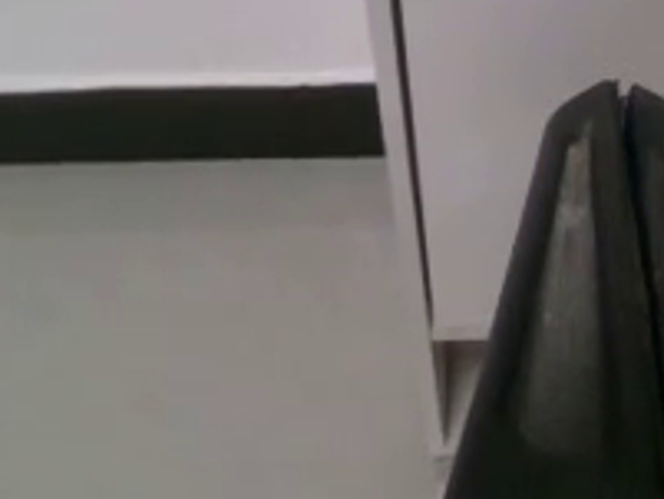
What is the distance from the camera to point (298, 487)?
546 millimetres

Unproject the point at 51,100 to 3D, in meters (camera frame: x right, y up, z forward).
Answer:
(-0.158, 0.087, 0.650)

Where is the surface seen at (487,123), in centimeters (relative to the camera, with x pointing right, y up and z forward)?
(5.1, 4.2, 35.0)

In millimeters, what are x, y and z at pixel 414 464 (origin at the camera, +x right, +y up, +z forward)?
(43, -107, 544)

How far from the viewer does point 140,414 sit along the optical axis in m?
0.582

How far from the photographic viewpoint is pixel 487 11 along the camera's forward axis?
31.4cm

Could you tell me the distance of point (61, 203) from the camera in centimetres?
66.7

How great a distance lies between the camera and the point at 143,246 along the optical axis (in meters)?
0.641

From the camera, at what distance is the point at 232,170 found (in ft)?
2.170

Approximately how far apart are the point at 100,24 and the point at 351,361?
0.762ft

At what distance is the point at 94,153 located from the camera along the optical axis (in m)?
0.671

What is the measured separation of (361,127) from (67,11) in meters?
0.173

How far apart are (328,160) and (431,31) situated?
1.105 feet

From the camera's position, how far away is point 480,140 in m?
0.356

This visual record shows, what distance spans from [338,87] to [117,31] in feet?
0.411

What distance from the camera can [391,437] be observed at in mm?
553

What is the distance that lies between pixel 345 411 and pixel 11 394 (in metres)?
0.175
